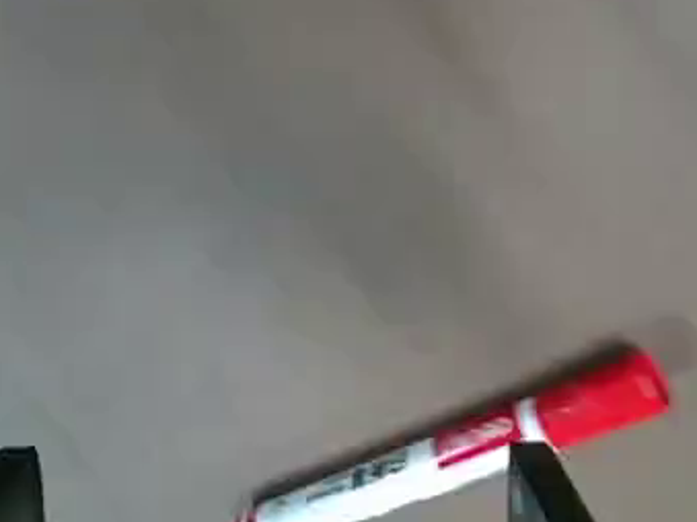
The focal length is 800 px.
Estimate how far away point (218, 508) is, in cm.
26.7
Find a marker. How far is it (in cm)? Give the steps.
Pixel: (617, 393)
Opposite edges: (440, 431), (460, 485)
Size in pixels = √((460 − 440)² + (485 − 431)²) = 58 px
True size ≈ 1.5 cm
Distance = focal length × true size ÷ size in pixels = 800 × 1.5 ÷ 58 = 20.7 cm
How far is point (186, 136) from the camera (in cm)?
21.7
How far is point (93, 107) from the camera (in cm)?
22.3
